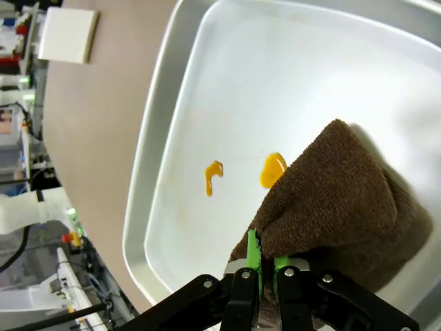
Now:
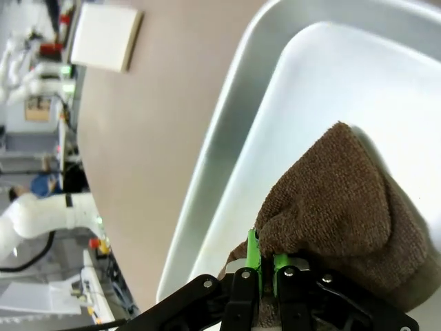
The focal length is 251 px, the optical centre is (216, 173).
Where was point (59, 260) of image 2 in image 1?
[35, 271]
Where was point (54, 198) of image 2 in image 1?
[26, 195]
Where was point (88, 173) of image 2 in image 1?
[56, 164]
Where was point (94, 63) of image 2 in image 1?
[58, 58]
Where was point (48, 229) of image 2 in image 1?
[22, 225]
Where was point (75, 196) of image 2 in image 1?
[45, 191]
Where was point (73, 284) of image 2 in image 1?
[51, 283]
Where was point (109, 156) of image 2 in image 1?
[75, 139]
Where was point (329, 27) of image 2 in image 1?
out of view
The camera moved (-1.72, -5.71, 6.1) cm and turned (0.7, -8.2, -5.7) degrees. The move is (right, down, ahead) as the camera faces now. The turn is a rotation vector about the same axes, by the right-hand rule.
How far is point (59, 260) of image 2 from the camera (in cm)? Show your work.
In image 1: (35, 271)
Lens distortion: too large to triangulate
Depth ≈ 277.7 cm
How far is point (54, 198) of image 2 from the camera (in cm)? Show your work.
In image 1: (26, 195)
Lens distortion: too large to triangulate
Depth ≈ 68.9 cm
